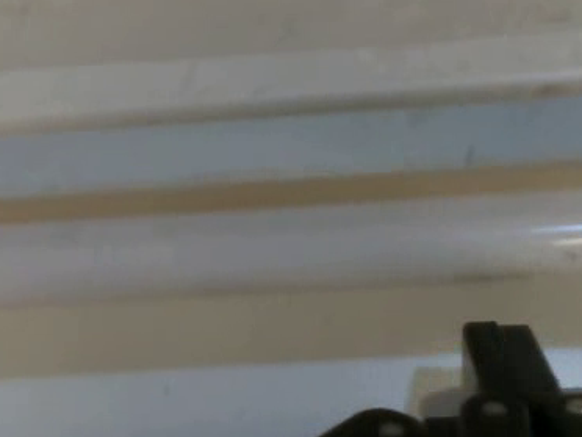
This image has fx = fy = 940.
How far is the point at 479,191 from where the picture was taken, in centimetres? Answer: About 18 cm from the camera.
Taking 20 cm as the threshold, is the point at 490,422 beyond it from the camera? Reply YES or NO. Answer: NO
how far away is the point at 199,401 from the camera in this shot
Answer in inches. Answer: Its depth is about 10 in.
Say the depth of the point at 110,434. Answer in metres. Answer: It's about 0.25 m away.
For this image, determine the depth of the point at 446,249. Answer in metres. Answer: The depth is 0.18 m.
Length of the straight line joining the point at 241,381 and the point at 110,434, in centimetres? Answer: It's about 4 cm.
